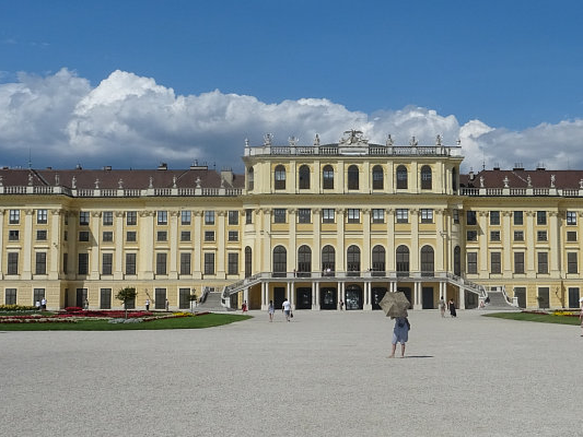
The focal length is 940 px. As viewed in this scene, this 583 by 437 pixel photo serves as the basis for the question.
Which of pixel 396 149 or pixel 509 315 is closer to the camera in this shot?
pixel 509 315

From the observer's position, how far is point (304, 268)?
78.2 m

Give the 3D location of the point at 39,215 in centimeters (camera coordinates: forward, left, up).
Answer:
(8066, 2111, 23)

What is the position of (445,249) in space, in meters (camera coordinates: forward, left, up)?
(77.46, -12.82, -2.59)

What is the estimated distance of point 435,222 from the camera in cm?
7751

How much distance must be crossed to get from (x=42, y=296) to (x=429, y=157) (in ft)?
113

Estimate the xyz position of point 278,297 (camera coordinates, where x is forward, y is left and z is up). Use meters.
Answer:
(78.73, 1.07, -6.62)

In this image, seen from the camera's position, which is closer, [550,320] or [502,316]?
[550,320]

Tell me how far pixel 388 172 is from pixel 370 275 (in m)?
8.90

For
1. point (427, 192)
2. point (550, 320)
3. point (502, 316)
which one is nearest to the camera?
point (550, 320)

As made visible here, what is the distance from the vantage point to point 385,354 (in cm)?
2498

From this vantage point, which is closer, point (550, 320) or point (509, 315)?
point (550, 320)

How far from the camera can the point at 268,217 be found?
78.1 metres

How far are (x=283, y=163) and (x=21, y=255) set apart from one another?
23.4 metres

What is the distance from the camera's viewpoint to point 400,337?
23791mm

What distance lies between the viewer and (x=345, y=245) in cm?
7806

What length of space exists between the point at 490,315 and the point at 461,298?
17.7 meters

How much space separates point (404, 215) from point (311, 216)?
7.76 metres

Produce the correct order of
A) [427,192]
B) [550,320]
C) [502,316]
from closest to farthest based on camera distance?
[550,320] → [502,316] → [427,192]

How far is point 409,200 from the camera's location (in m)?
77.5

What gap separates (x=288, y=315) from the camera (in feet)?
179

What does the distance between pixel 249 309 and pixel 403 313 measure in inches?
2118

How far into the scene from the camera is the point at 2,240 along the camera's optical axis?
81.1 metres
